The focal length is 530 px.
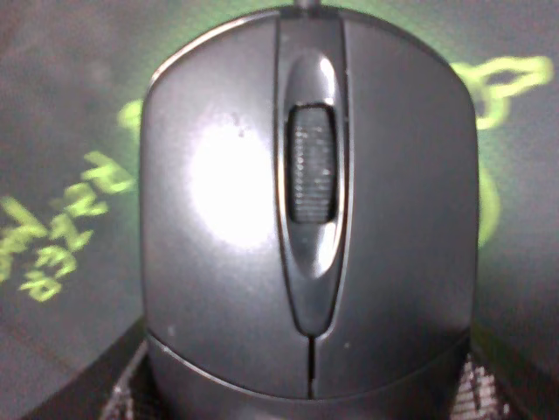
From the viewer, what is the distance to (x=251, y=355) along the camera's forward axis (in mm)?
93

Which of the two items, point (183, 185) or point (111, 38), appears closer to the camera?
point (183, 185)

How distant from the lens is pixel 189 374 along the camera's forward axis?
0.319ft

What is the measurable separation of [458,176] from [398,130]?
0.59 inches

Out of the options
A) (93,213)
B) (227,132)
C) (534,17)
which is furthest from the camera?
(93,213)

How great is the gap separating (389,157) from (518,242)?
0.14 m

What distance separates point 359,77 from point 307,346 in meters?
0.05

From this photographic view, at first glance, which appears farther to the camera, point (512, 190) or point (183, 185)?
point (512, 190)

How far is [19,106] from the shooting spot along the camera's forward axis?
208mm

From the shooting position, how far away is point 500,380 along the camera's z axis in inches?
4.10

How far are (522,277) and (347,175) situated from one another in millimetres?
149

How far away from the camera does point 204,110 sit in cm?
9.3

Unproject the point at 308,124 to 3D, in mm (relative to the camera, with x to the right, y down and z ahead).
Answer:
(5, -15, 92)

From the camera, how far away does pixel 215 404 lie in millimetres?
97

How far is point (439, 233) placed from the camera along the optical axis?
0.10 m

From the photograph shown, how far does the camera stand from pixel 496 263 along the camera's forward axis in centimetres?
21.0

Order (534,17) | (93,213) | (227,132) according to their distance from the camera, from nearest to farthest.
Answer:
1. (227,132)
2. (534,17)
3. (93,213)

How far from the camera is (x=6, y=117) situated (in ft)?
0.69

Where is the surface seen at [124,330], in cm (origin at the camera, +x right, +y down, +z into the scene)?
(-3.2, 2.4, 10.9)

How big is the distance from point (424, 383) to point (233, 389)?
0.116 ft

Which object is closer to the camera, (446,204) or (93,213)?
(446,204)

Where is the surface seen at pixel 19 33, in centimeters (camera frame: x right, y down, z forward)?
(-9.8, -6.7, 20.1)

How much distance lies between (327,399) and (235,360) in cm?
1.8
